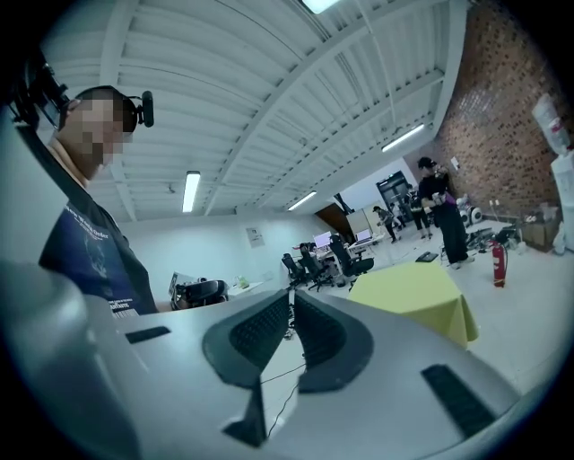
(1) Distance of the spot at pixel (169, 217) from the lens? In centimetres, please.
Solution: 269.1 centimetres
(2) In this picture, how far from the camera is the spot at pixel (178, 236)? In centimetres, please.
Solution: 270.6 centimetres
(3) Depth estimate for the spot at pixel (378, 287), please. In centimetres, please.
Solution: 76.1 centimetres
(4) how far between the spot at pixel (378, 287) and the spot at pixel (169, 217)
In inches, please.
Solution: 157.9 inches
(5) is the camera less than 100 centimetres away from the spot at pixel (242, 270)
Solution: No
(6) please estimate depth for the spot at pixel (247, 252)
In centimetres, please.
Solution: 371.1 centimetres
